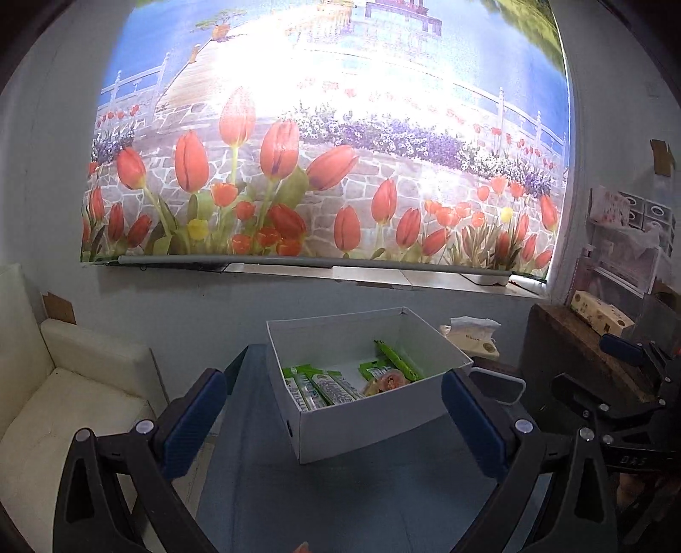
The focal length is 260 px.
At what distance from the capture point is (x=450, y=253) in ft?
2.051

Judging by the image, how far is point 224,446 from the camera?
31.1cm

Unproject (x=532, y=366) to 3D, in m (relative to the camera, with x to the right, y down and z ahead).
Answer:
(0.787, 0.292, 0.804)

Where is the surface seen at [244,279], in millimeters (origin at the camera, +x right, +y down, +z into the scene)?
(-222, -35, 607)

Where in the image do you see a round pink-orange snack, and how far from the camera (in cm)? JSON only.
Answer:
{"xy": [385, 381], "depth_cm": 43.7}

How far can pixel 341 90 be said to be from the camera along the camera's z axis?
423mm

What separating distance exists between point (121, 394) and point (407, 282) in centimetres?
94.6

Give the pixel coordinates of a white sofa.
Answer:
(64, 404)

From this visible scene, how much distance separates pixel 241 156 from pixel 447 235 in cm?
50.9

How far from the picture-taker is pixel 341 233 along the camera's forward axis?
1.844 feet

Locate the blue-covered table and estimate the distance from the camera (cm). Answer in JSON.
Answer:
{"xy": [383, 502], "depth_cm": 25.6}

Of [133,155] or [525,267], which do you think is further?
[525,267]

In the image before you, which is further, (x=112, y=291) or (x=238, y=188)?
(x=112, y=291)

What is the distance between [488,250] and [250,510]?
78.0 centimetres

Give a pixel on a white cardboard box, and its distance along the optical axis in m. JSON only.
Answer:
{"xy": [366, 430], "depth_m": 0.322}

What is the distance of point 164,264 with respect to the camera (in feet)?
1.853

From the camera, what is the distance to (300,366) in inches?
19.18

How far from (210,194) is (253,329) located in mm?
354

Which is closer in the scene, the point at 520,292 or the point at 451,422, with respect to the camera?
the point at 451,422

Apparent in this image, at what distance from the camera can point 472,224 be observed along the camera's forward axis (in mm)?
597

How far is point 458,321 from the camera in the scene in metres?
0.481
